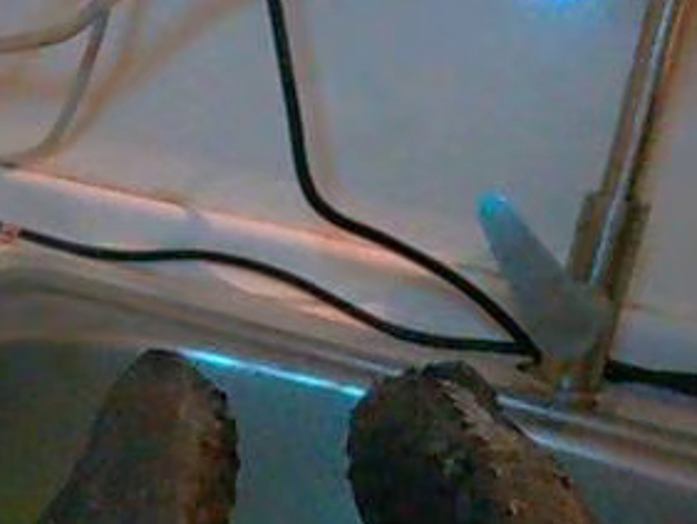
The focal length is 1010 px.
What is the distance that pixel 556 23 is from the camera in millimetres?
459

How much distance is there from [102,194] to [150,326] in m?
0.121

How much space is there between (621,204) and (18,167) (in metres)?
0.319

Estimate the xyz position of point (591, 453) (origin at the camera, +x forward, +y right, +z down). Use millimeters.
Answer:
(399, 95, 76)

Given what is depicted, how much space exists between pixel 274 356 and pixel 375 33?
16.2 centimetres

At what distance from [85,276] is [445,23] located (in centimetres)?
21.0

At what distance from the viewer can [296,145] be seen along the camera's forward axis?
16.91 inches

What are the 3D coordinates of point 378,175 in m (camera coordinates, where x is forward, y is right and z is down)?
(0.489, 0.013, -0.041)

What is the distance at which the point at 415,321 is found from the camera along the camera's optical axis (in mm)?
483

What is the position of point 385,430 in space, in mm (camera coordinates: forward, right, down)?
(95, 3, 16)

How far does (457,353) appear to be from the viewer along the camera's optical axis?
471mm

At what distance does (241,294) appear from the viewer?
0.497 metres

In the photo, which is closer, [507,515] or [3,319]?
[507,515]

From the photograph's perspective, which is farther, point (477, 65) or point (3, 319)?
point (477, 65)

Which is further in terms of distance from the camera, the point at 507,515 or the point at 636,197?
the point at 636,197

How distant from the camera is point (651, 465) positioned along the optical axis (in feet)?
1.296

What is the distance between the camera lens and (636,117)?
42.0 centimetres

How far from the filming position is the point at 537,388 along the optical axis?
1.433 ft

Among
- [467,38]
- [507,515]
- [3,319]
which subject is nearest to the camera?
[507,515]

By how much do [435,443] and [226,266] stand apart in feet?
1.416

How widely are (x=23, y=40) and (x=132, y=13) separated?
5.7 cm

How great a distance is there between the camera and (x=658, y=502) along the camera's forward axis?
1.286 ft

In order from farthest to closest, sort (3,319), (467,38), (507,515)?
(467,38)
(3,319)
(507,515)
